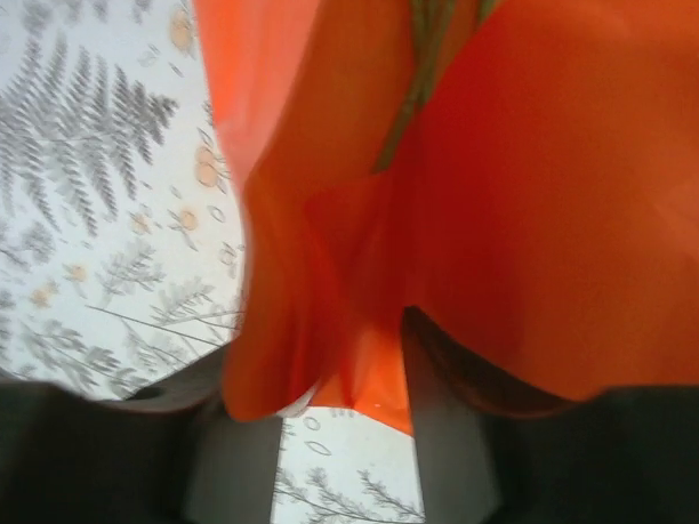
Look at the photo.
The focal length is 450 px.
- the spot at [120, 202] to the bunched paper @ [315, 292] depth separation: 8.7 cm.
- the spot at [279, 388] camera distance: 12.3 cm.
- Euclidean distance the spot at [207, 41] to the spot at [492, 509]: 19.3 cm.
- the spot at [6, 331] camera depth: 28.7 cm.
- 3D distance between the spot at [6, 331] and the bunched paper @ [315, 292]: 26.1 cm.
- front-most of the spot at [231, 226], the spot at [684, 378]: The spot at [684, 378].
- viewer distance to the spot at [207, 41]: 18.5 cm.
